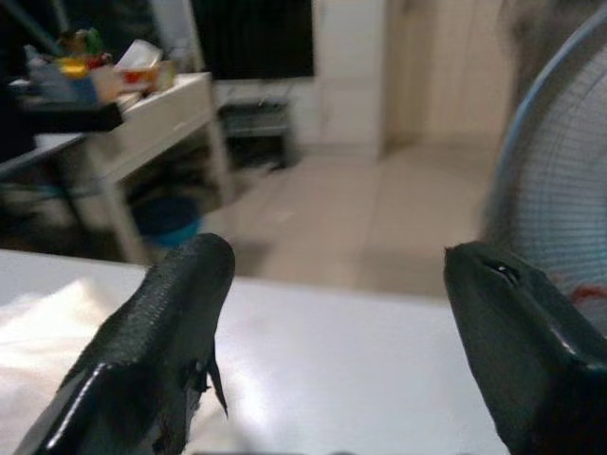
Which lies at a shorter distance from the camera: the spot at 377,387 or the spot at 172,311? spot at 172,311
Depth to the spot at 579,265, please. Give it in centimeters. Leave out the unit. 42.2
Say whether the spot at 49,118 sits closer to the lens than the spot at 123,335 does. Nope
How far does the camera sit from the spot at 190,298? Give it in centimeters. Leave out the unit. 7.1
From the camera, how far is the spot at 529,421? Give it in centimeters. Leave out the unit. 6.7
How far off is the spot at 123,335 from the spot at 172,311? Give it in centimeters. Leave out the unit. 0.8
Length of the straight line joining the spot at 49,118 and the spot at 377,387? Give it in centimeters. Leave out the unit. 94.9
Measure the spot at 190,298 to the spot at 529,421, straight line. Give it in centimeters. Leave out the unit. 6.4
